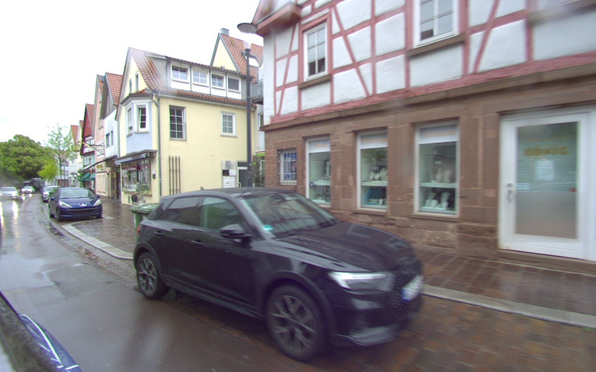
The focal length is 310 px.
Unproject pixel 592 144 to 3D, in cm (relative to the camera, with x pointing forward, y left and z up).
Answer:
(444, -415, 57)

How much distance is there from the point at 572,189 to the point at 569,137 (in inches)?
30.7

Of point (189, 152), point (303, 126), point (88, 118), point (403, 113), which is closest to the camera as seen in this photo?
point (403, 113)

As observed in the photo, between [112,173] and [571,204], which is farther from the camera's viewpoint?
[112,173]

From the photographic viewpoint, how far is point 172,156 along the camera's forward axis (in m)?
17.5

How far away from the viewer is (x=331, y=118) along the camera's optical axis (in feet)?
24.3

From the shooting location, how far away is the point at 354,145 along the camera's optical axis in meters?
7.09

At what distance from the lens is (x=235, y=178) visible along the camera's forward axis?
19918 millimetres

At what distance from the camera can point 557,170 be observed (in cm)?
480

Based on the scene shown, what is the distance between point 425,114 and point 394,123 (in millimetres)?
656

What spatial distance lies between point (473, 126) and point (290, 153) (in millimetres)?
4587

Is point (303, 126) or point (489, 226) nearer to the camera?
point (489, 226)

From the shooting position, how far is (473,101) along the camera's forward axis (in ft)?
17.6

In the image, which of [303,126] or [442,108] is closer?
[442,108]

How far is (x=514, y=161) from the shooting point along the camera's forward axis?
200 inches

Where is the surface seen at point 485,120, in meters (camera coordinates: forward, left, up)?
(5.20, -3.11, 1.05)

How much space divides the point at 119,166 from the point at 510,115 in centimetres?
2728

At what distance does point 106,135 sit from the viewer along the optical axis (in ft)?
93.5

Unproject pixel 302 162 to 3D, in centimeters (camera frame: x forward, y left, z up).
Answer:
(817, -13, 60)

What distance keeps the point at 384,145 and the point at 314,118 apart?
6.39ft

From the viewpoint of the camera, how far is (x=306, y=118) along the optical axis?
7.94m

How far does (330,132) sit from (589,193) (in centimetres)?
472

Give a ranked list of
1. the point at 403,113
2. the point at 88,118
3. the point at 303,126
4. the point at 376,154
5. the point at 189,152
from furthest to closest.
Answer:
the point at 88,118
the point at 189,152
the point at 303,126
the point at 376,154
the point at 403,113
